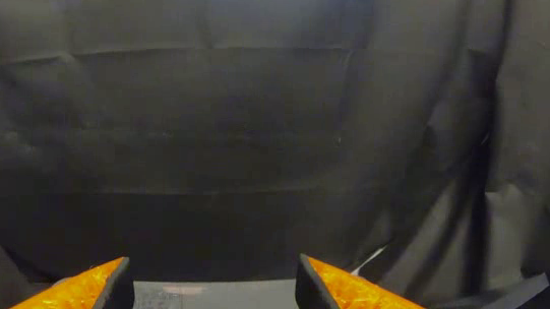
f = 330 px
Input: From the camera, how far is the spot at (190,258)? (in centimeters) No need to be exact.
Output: 82 centimeters
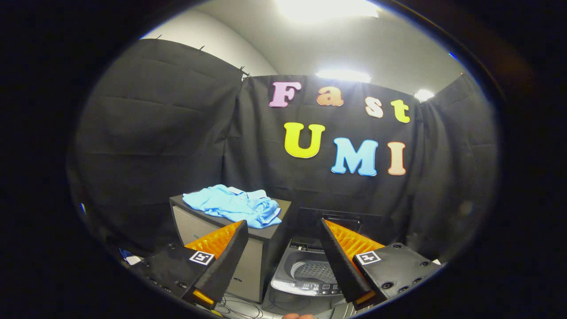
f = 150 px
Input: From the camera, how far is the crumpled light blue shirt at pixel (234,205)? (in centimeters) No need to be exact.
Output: 41 centimeters
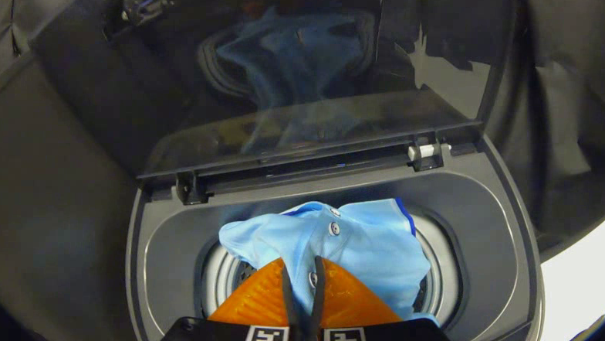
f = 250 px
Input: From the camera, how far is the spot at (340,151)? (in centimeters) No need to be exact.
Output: 20 centimeters
